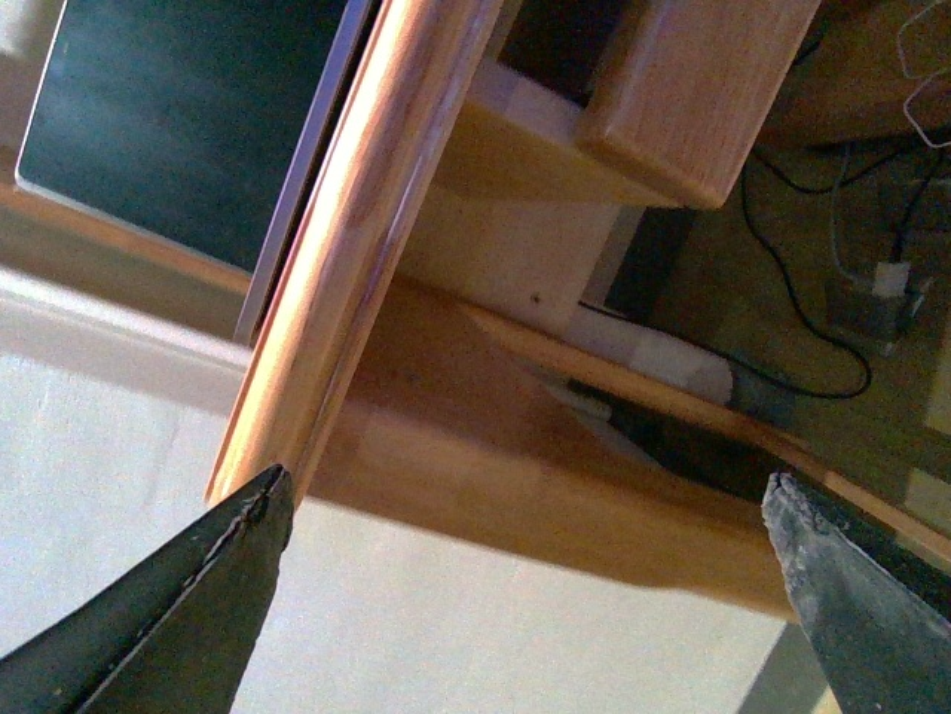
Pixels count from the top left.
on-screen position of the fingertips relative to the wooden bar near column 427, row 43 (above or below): Below
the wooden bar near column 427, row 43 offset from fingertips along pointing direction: 8.3 centimetres
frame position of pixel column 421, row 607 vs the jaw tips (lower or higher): Lower
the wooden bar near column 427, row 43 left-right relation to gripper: Left
